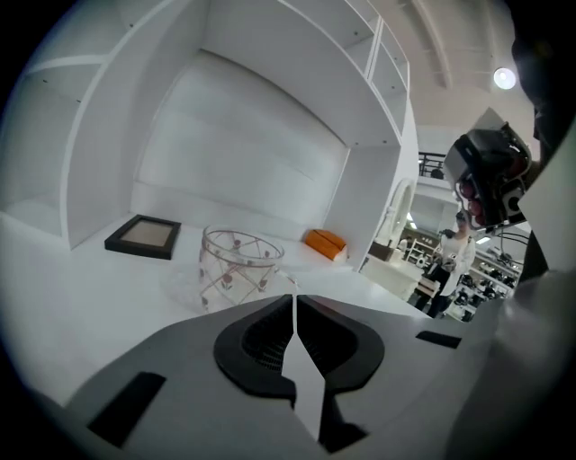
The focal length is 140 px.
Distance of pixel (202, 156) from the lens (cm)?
Roughly 30.3 centimeters.
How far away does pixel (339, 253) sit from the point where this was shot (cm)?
Pixel (339, 253) sits about 46.0 centimeters away.
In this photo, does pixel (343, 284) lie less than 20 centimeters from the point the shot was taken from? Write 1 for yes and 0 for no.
0
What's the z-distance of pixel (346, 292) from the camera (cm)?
Looks like 29.6 centimeters.
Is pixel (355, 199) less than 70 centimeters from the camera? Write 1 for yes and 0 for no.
1
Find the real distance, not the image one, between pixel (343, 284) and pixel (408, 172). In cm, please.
I get 162.3 centimeters.
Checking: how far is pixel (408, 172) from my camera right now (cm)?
Approximately 116.4 centimeters.
